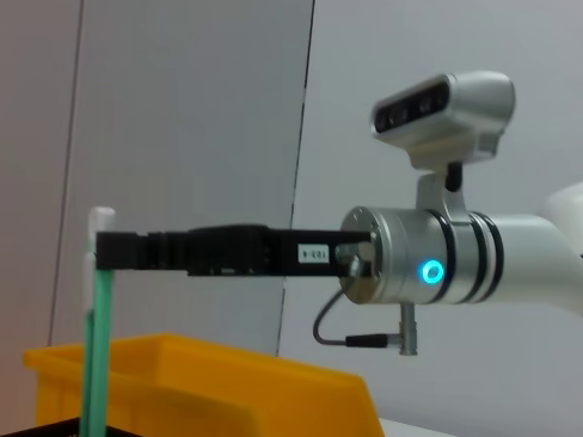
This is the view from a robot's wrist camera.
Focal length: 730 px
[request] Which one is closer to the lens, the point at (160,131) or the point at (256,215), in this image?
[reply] point at (160,131)
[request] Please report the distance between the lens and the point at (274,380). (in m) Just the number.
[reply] 0.535
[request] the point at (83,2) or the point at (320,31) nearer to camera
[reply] point at (83,2)
